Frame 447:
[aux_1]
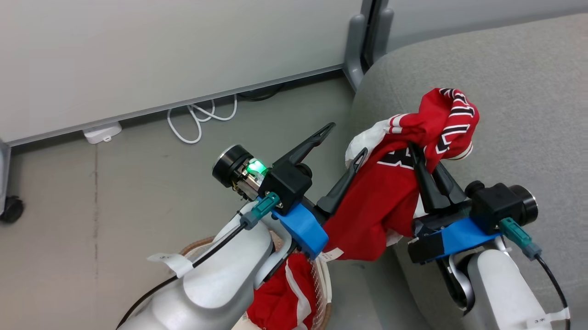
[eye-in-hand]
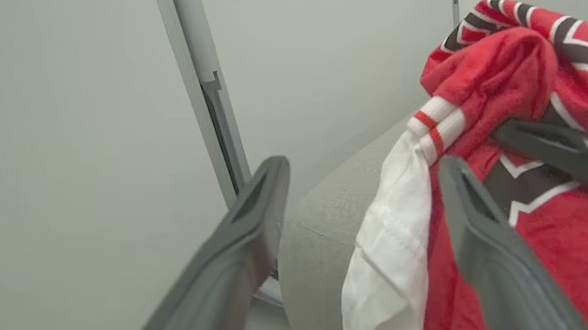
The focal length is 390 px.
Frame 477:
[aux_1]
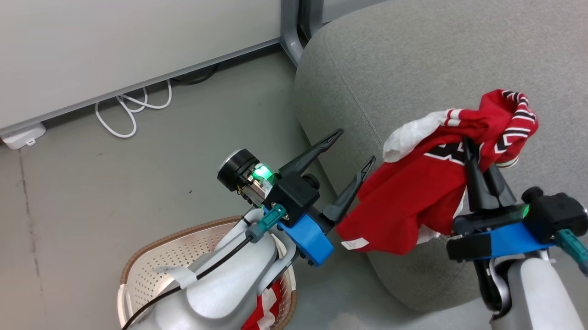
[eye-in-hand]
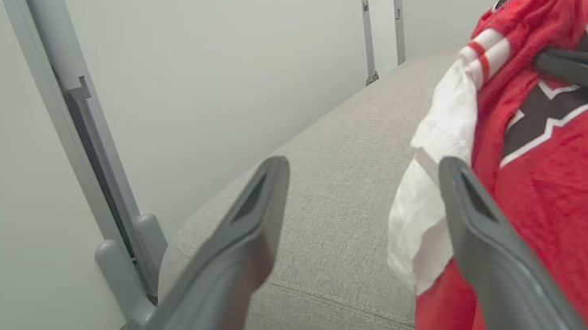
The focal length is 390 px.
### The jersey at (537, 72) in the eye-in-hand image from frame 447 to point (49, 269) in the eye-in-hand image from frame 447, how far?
About 65.6 centimetres.

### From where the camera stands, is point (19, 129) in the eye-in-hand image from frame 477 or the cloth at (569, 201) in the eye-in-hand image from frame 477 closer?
The cloth at (569, 201) in the eye-in-hand image from frame 477.

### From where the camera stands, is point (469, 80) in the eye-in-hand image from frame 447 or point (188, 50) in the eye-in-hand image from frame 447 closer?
Point (469, 80) in the eye-in-hand image from frame 447.

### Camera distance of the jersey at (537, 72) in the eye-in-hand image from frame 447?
About 12.0 centimetres.

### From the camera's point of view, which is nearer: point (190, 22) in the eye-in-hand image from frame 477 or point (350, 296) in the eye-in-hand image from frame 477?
Point (350, 296) in the eye-in-hand image from frame 477.

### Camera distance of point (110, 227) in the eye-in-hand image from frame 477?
About 73.1 centimetres.

